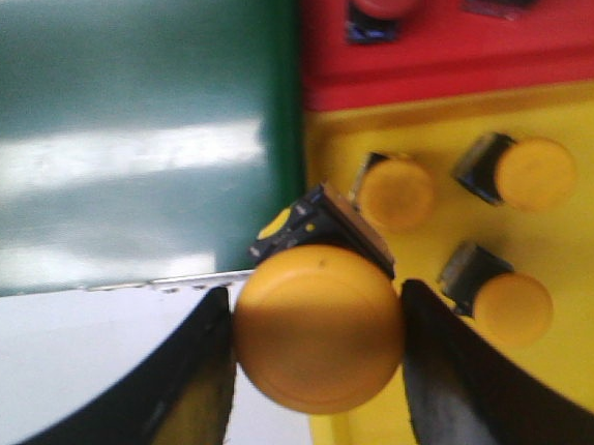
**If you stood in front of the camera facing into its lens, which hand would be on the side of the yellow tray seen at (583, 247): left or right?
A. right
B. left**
B

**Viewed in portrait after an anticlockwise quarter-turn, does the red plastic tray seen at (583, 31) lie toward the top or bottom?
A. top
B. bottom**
A

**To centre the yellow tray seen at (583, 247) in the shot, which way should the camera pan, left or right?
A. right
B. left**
A

